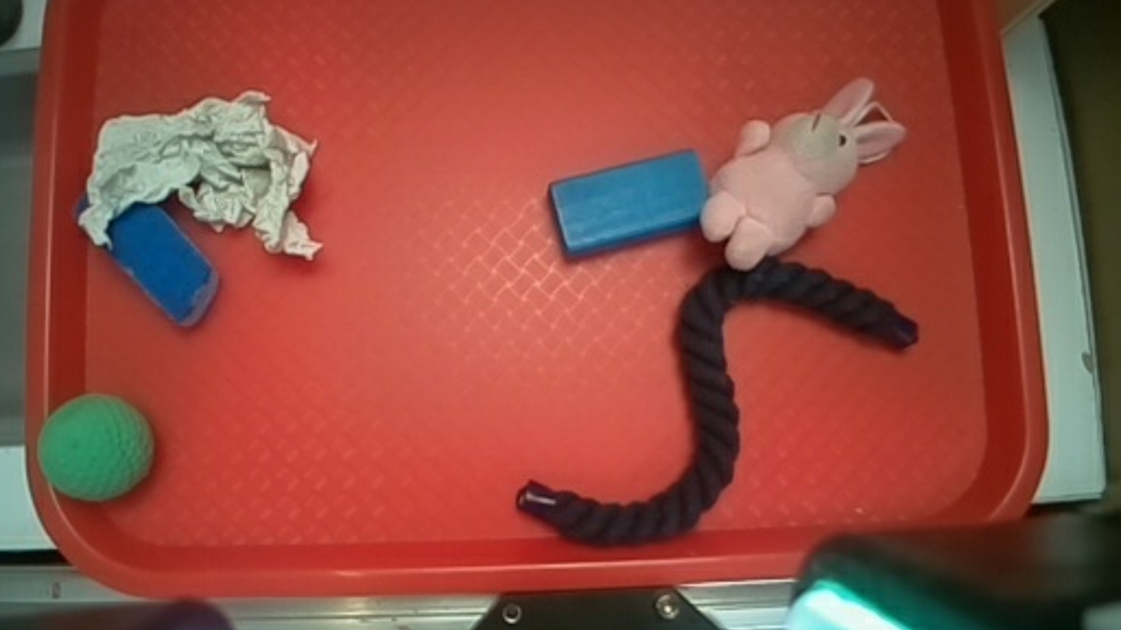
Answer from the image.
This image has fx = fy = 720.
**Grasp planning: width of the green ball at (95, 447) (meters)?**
0.047 m

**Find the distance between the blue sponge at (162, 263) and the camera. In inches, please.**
12.2 in

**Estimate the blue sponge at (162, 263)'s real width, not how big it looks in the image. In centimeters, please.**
2.9 cm

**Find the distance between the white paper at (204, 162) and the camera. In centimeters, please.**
31.2 cm

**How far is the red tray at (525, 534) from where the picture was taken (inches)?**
12.3 in

